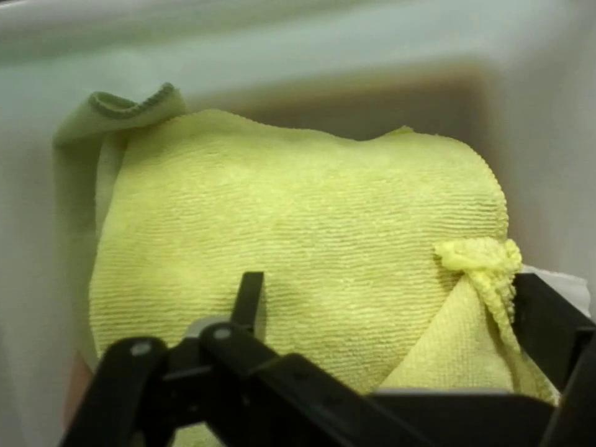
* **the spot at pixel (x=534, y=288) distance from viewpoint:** 14.3cm
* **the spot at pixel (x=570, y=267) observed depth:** 19.7cm
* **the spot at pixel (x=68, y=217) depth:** 21.5cm
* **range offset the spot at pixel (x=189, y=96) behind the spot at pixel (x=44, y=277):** 3.7cm
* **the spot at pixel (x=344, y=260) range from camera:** 16.5cm
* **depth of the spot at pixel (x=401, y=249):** 16.6cm
